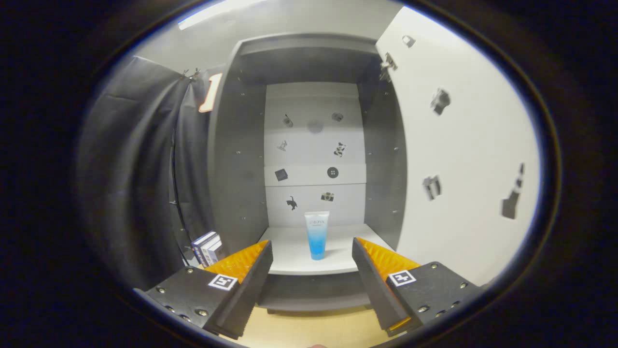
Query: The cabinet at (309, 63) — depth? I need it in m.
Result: 0.347 m
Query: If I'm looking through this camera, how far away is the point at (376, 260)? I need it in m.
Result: 0.100 m
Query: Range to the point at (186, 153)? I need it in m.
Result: 0.595 m
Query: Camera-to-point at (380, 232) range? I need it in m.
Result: 0.382 m
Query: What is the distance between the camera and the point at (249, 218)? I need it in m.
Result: 0.356 m
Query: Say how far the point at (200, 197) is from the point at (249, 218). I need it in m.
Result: 0.459 m
